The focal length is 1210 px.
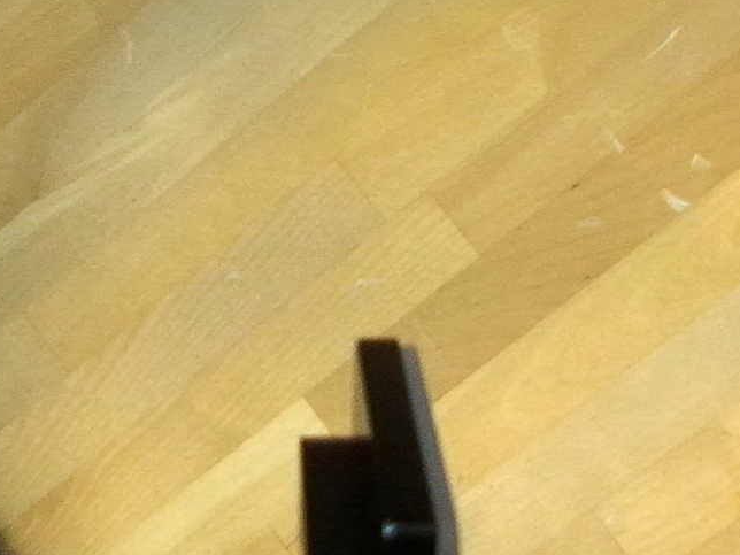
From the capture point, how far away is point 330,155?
1.325 ft

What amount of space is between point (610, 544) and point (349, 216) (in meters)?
0.133

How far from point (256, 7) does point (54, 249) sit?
109 mm

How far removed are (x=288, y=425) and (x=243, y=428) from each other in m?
0.016

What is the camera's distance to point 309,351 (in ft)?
1.315

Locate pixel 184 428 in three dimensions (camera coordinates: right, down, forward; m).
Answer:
(-0.063, 0.051, 0.404)

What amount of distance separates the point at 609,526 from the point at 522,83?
5.67 inches

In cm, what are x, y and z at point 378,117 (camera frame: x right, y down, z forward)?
(0.2, -5.3, 40.3)

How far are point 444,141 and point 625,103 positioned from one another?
5.8 centimetres

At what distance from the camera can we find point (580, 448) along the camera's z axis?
1.275 feet

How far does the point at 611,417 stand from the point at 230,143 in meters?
0.154

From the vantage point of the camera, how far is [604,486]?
0.387 meters

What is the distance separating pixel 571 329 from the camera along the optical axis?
0.391 metres

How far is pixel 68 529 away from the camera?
16.01 inches

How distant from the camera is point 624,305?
390 mm

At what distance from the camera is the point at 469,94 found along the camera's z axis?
0.400m

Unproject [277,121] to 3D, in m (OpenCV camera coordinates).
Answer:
(-0.032, -0.053, 0.407)

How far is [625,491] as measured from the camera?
1.268ft
